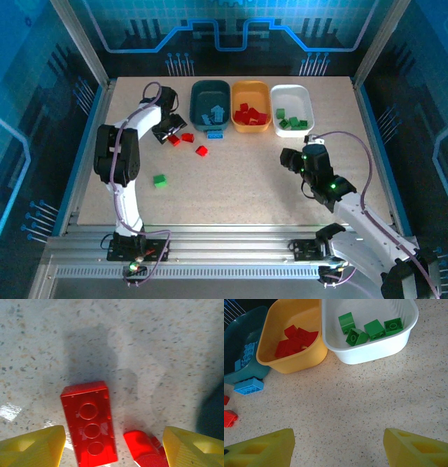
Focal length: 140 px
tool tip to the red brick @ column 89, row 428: 0.018 m
